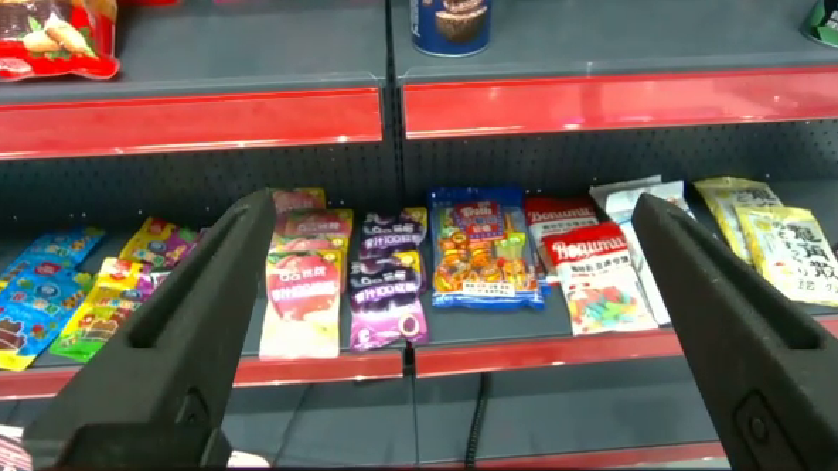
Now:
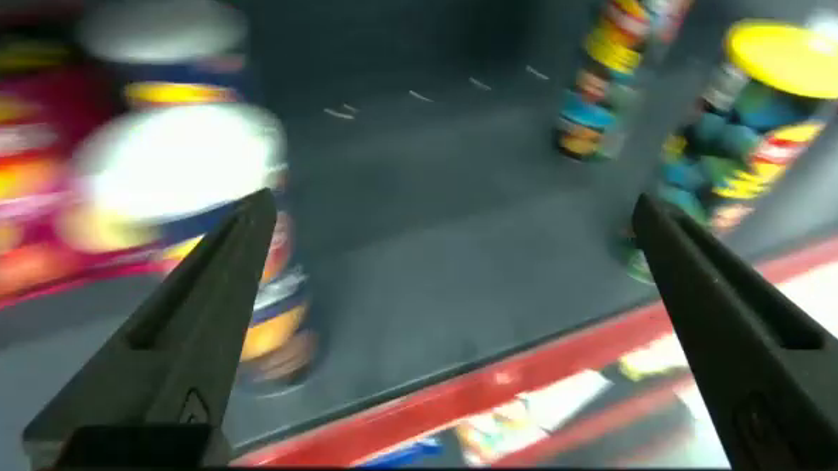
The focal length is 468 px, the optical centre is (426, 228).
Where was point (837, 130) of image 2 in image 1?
out of view
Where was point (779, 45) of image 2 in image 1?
out of view
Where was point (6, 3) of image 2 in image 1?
out of view
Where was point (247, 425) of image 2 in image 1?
[414, 64]
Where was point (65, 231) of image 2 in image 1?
out of view
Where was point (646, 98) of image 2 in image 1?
out of view
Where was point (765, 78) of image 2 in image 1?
out of view
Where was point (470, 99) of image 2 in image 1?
out of view
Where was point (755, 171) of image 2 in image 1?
out of view
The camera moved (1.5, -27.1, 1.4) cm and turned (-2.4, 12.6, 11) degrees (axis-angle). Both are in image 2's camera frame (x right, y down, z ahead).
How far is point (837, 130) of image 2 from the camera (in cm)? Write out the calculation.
Match in image 1: out of view, so can't triangulate
Depth by eye ≈ 57.9 cm
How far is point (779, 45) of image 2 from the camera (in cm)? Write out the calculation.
Match in image 1: out of view, so can't triangulate
Depth by eye ≈ 28.8 cm
